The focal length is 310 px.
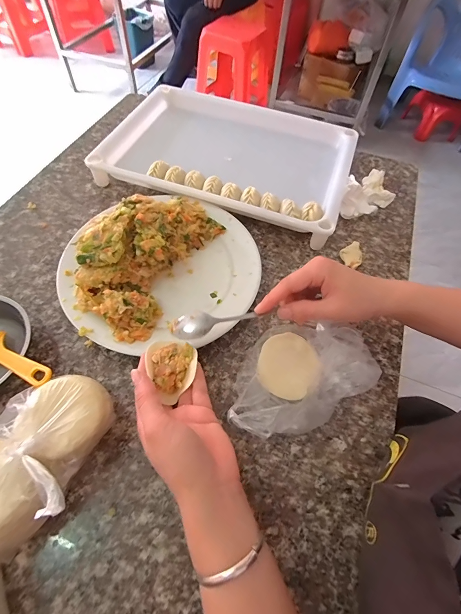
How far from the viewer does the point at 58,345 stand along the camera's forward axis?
0.36 m

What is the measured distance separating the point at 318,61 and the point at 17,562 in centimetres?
245.4

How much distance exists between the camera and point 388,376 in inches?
14.31

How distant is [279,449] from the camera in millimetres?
320

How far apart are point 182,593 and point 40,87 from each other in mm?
2782

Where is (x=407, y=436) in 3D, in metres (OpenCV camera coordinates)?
(0.170, 0.124, 0.300)

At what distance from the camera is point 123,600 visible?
0.839ft

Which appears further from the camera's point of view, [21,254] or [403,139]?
[403,139]

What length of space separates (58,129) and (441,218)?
91.76 inches

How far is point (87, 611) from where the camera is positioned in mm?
251

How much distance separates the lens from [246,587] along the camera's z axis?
20.9 centimetres

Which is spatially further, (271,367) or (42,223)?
(42,223)

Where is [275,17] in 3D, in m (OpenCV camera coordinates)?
(0.284, -1.839, 1.993)

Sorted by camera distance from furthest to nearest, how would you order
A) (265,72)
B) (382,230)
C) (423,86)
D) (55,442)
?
(265,72)
(423,86)
(382,230)
(55,442)

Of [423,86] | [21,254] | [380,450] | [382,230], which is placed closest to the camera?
[380,450]

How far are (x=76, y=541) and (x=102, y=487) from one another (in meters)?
0.04

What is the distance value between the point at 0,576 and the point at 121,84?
2308 millimetres

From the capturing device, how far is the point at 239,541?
8.50 inches

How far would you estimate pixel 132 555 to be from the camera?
0.27m

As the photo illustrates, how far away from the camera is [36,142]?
2003mm

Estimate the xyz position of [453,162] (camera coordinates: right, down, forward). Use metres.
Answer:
(1.289, -0.832, 1.811)

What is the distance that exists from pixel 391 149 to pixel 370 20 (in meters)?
0.82
